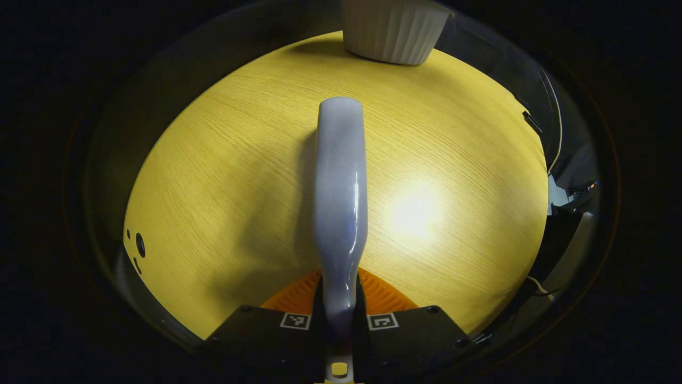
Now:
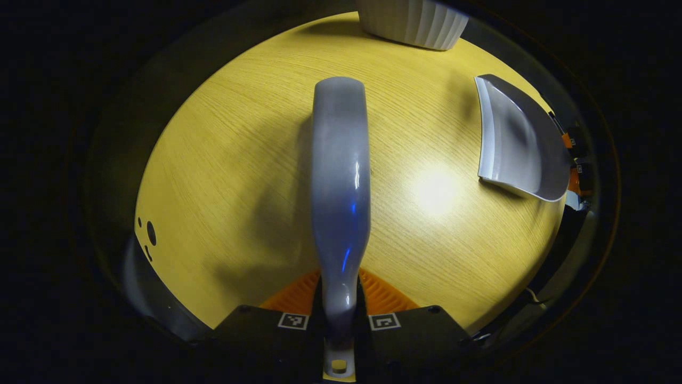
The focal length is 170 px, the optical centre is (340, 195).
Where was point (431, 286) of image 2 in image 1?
[435, 283]
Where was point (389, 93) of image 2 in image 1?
[374, 109]
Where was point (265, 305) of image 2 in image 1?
on the gripper
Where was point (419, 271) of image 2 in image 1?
[420, 269]
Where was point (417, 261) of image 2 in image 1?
[416, 259]
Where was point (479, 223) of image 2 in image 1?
[469, 218]
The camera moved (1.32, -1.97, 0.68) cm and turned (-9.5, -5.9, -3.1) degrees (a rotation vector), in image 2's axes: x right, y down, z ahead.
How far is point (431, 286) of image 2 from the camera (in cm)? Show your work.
In image 1: (435, 283)
Lens distortion: too large to triangulate
Depth by eye ≈ 13.4 cm
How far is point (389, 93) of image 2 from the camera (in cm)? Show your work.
In image 1: (374, 109)
Lens distortion: too large to triangulate
Depth by eye ≈ 14.5 cm
